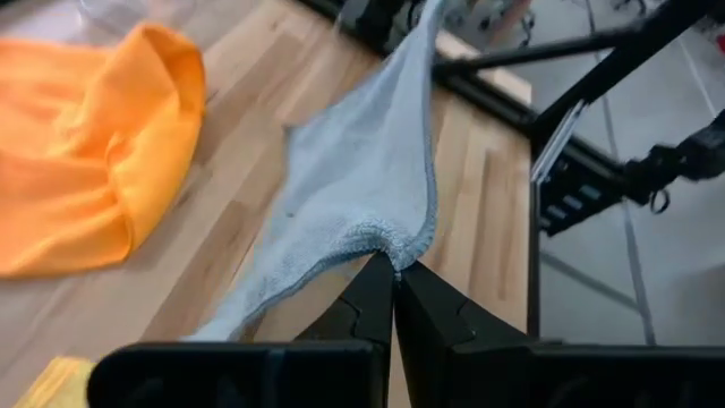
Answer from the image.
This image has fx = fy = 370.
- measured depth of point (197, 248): 36.0 centimetres
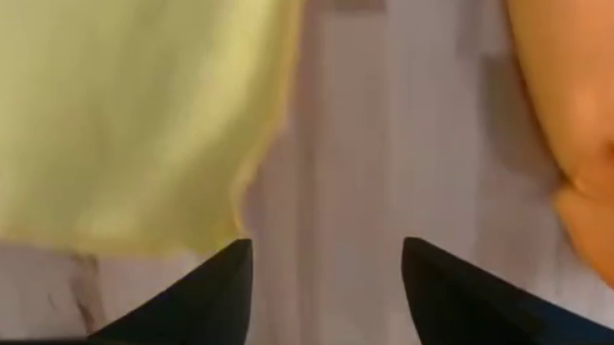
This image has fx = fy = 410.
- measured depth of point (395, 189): 18.9 centimetres
